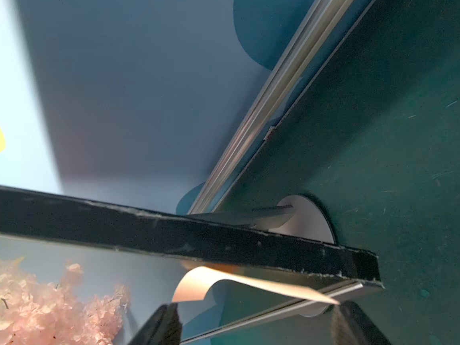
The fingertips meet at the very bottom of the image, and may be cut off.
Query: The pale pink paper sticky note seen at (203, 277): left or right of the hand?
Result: Left
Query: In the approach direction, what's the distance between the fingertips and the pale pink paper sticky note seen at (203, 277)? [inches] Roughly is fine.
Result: Approximately 1in
